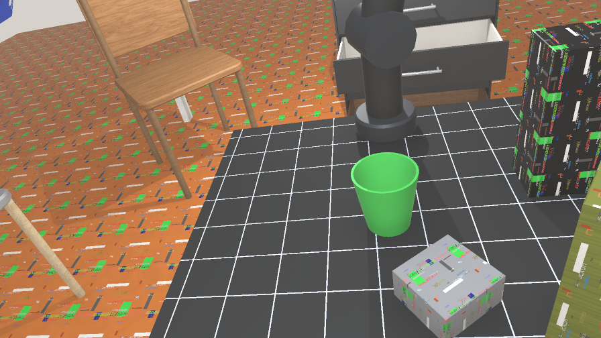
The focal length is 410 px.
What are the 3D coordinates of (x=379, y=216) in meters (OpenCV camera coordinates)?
(0.094, 0.056, 0.487)

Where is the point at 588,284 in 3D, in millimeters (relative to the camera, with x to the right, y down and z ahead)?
(201, 81, 286)

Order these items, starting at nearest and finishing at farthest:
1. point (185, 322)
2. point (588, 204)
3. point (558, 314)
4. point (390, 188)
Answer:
point (588, 204) → point (558, 314) → point (185, 322) → point (390, 188)

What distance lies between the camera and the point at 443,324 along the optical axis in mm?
374

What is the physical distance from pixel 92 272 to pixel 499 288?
1473 mm

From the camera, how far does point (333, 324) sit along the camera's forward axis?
0.430m

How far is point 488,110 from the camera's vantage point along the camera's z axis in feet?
2.290

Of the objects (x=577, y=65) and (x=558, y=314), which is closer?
(x=558, y=314)

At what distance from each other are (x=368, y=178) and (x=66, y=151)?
2297 millimetres

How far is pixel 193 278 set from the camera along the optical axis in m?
0.517

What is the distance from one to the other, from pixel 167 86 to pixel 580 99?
1409 mm

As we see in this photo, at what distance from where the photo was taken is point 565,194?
51.2 cm

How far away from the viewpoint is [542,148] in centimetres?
47.6

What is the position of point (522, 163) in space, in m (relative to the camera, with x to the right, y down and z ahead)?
(0.287, -0.007, 0.533)

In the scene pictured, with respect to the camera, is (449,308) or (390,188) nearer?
(449,308)

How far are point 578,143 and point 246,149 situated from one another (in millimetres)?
496

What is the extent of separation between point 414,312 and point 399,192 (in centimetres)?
12.7

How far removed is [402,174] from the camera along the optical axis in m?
0.517

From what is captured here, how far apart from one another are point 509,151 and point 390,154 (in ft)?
0.694

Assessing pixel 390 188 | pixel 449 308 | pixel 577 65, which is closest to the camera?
pixel 449 308

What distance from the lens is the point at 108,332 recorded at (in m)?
1.267

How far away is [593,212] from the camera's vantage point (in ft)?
0.834

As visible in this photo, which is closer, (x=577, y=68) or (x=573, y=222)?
(x=577, y=68)
